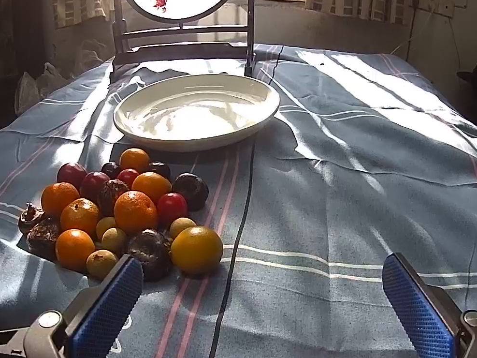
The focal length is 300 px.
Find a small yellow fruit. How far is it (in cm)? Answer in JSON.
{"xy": [195, 250], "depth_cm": 21.6}
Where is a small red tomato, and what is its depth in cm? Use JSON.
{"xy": [171, 206], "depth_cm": 26.4}
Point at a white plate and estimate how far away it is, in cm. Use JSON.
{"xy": [190, 112], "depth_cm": 46.6}
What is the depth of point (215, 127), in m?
0.428
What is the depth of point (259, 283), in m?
0.214
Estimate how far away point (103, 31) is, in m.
1.262
